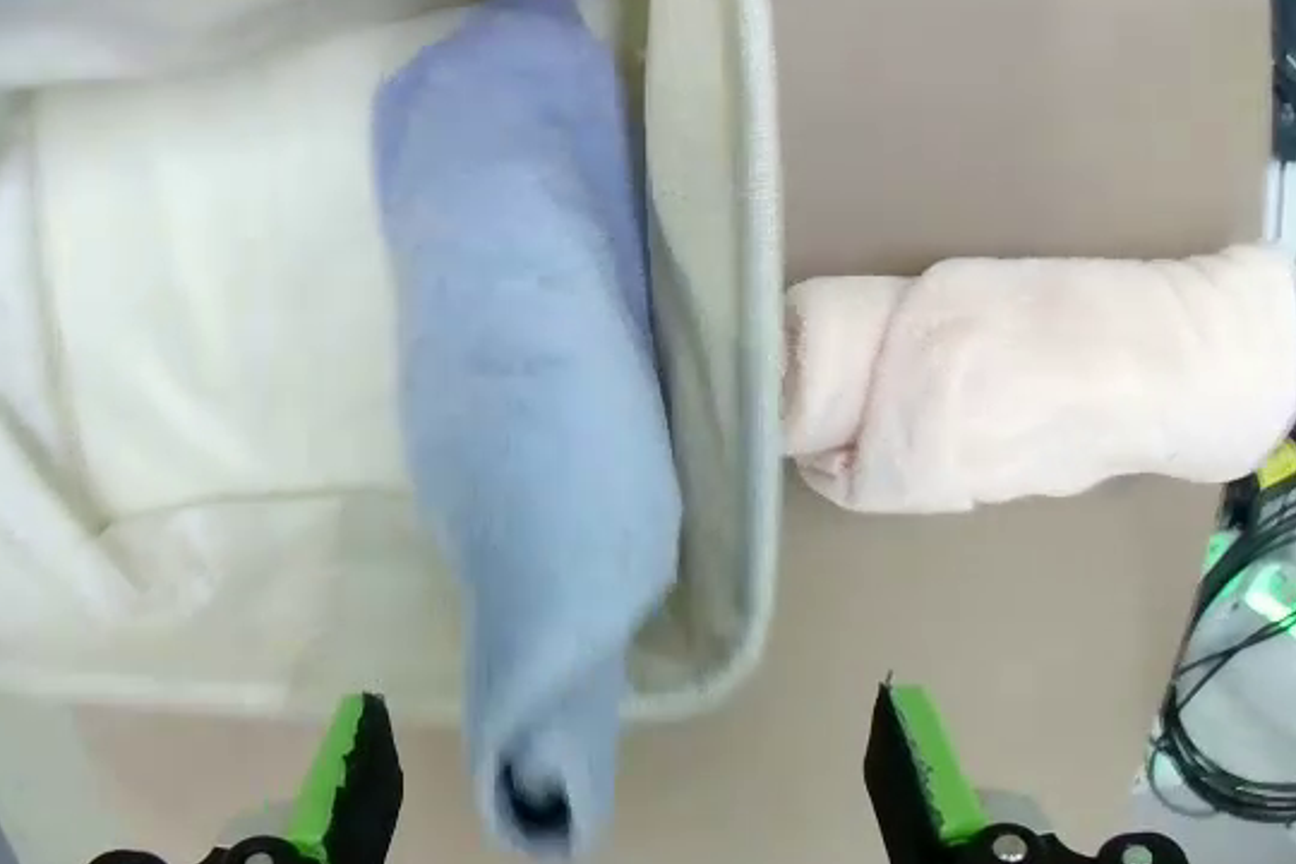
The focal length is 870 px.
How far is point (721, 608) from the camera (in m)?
0.229
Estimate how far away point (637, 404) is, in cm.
22.0
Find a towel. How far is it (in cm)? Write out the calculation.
Location: (531, 394)
Endpoints: (404, 438), (661, 403)
Size in the image = sqrt((661 - 404)**2 + (438 - 403)**2) = 259 px
Physical size ~ 6.7 cm
Depth = focal length * physical size / size in the image = 870 * 6.7 / 259 = 22.5 cm
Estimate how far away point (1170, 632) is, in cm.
39.4
